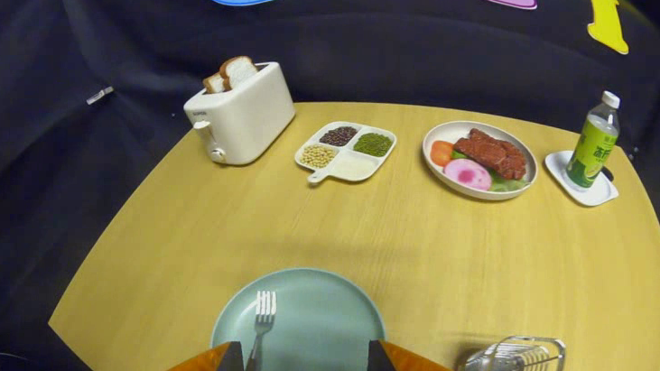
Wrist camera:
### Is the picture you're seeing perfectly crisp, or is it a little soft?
It's a little soft, with fine details slightly blurred.

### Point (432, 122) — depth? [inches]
23.3 inches

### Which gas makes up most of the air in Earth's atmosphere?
Nitrogen

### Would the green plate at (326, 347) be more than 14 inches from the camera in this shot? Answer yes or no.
no

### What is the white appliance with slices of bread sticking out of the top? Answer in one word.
Toaster

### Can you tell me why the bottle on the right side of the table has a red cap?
The bottle's cap is actually white, not red.

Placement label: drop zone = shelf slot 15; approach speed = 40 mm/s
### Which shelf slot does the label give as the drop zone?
Shelf slot 15

